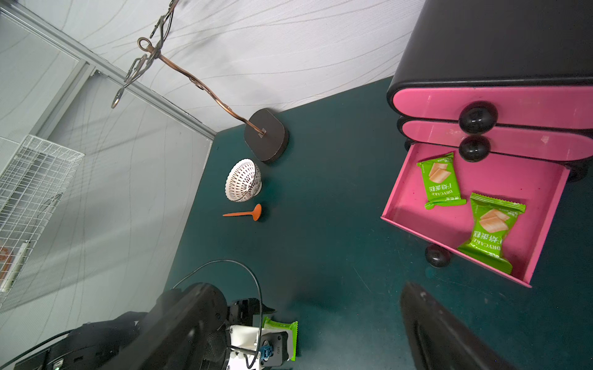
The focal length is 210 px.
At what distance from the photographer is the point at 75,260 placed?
1.857ft

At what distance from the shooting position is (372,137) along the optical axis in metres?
0.452

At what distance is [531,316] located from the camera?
9.53 inches

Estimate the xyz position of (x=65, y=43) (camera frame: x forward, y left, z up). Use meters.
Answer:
(0.526, 0.599, 0.324)

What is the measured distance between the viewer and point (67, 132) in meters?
0.552

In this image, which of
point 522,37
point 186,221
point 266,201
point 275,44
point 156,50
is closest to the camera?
point 522,37

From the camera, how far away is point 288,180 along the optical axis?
1.765ft

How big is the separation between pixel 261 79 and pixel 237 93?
0.102 meters

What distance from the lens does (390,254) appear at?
0.345 m

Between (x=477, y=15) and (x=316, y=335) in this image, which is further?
(x=316, y=335)

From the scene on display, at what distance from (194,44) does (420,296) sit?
0.627 meters

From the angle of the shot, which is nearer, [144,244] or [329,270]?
[329,270]

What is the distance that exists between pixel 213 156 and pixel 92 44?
1.355ft

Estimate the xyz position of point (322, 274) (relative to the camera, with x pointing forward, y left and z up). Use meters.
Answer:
(0.392, -0.040, -0.165)

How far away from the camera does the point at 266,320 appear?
36.2cm

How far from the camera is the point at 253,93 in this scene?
625mm

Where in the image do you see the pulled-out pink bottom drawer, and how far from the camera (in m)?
[513, 182], 0.286 m

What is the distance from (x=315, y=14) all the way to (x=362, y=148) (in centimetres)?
26.5
